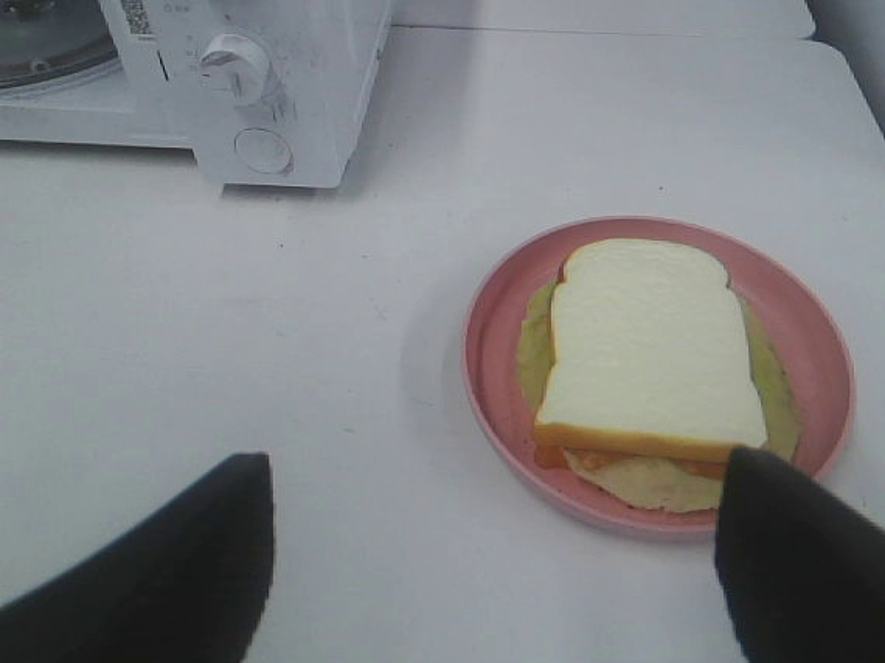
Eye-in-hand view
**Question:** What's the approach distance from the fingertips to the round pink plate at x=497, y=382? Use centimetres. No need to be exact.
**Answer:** 29 cm

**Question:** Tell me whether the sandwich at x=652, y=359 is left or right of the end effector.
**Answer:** right

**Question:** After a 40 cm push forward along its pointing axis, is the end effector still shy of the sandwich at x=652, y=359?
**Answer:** no

